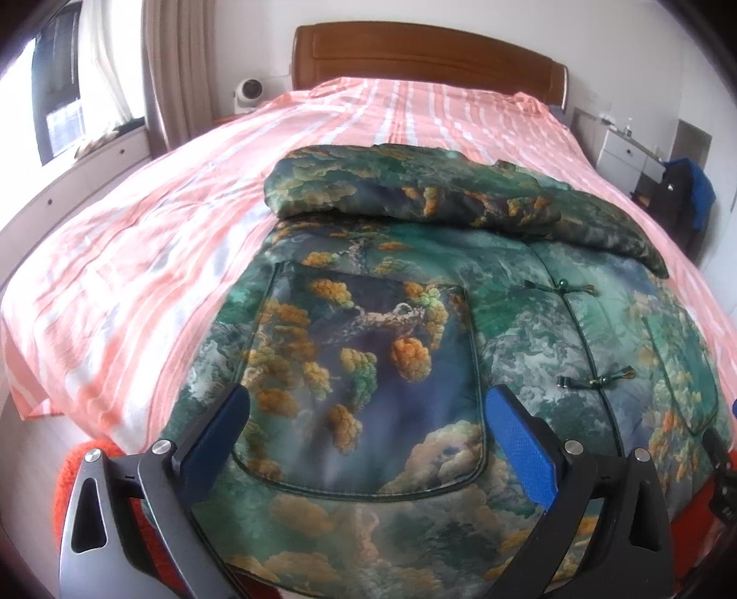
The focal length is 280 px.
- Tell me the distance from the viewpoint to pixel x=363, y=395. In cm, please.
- Looks like 14.6 centimeters.
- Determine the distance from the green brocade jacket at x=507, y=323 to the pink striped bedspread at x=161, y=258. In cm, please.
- Just about 33.6 centimeters.
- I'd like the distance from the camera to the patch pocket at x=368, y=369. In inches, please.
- Somewhere near 6.1 inches.
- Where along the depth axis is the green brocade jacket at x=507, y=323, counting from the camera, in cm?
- Estimated at 17.6 centimeters.
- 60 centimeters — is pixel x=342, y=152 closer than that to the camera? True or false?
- True.
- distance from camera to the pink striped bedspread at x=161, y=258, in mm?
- It's roughly 252 millimeters from the lens.
